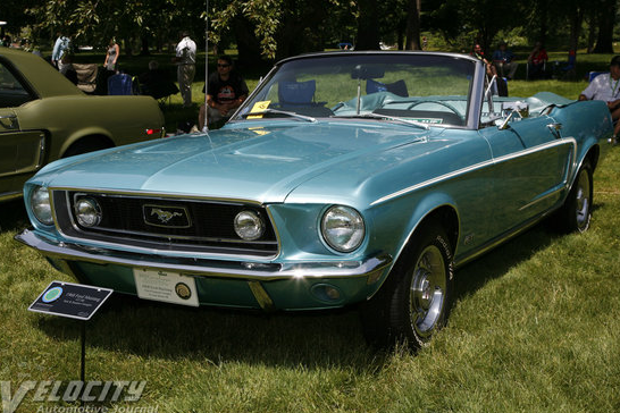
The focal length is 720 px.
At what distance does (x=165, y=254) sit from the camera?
10.3 feet

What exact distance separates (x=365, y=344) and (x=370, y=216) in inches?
36.2

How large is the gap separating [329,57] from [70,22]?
6485 millimetres

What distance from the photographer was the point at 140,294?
327 centimetres

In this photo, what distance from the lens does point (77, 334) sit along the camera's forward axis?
12.7 ft

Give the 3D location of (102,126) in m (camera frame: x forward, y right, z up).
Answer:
(6.30, -1.80, 0.70)

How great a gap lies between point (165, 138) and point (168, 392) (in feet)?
5.64

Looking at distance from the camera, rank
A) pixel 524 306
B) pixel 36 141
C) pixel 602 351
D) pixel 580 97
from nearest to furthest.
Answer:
pixel 602 351
pixel 524 306
pixel 36 141
pixel 580 97

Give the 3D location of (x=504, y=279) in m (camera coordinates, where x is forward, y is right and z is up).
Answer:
(4.70, 1.27, -0.48)

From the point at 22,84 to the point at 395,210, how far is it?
4.16 meters

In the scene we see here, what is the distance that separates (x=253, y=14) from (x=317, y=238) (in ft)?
22.7

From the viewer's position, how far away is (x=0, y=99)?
629 centimetres

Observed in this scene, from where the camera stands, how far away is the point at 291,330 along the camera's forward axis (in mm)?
3845

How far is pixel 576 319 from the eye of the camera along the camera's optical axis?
391cm

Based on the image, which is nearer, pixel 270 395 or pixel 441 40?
pixel 270 395

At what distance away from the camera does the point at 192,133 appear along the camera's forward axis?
15.1 feet

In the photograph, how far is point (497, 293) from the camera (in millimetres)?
4416

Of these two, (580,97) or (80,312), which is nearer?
(80,312)

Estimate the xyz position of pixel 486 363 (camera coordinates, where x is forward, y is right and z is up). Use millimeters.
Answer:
(3343, 816, -727)

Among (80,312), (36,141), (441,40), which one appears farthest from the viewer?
(441,40)

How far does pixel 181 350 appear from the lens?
11.8ft

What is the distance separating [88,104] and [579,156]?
4.07 meters

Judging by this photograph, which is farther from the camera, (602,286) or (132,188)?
(602,286)
